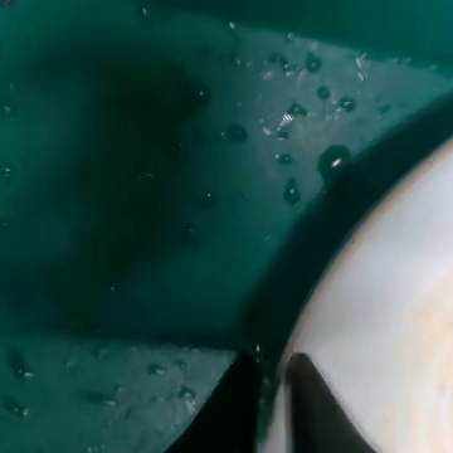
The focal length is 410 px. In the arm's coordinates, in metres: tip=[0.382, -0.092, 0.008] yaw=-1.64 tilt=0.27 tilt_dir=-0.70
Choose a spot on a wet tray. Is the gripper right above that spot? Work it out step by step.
Wet tray: pixel (58, 189)
Spot straight below the gripper: (263, 347)
Offset right in the image ≈ -0.045 m
Offset up in the image ≈ 0.042 m
Image right, in the arm's axes = (cos(yaw), sin(yaw)) = (cos(-1.64), sin(-1.64)) = (-0.069, -0.998)
Image up, in the arm's axes = (-sin(yaw), cos(yaw)) = (0.998, -0.069)
Move = offset right × image right + offset up × image up = -0.045 × (-0.069, -0.998) + 0.042 × (0.998, -0.069) = (0.045, 0.042) m
Target = tip + move = (0.382, -0.092) + (0.045, 0.042) = (0.427, -0.050) m
Length of the move = √(0.045² + 0.042²) = 0.062 m
Lined up (within 0.02 m)? 0.062 ≥ 0.02, so no
